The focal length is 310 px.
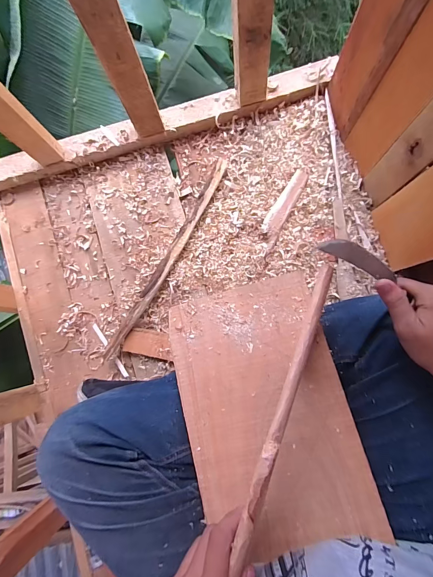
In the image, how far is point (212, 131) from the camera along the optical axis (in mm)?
620

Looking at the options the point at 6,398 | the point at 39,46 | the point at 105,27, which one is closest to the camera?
the point at 105,27

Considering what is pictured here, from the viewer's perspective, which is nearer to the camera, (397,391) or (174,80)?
(397,391)

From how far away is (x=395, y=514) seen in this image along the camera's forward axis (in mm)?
366

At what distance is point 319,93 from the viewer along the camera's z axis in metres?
0.597

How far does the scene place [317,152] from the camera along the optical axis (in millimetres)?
596

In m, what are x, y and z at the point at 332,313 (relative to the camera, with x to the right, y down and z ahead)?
(0.164, 0.036, 0.436)

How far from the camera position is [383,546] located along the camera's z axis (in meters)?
0.332

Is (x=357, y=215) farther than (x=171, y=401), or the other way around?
(x=357, y=215)

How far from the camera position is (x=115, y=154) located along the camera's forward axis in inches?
23.88

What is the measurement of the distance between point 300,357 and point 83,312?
1.536ft

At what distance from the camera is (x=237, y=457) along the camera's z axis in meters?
0.379

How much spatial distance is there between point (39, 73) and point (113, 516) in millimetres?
1328

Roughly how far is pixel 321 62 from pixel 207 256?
423mm

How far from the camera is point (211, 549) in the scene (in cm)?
25.5

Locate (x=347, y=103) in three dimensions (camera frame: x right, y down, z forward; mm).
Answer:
(228, -323, 537)

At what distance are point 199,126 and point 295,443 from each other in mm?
574

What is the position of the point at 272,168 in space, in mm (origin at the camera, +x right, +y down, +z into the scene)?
(110, -234, 602)

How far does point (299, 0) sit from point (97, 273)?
2.566m

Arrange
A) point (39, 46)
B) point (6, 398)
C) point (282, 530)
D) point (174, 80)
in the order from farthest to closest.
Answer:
point (174, 80) → point (39, 46) → point (6, 398) → point (282, 530)

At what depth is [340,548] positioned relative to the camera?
1.036 ft

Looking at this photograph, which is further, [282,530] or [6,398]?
[6,398]

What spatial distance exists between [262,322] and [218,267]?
209 mm
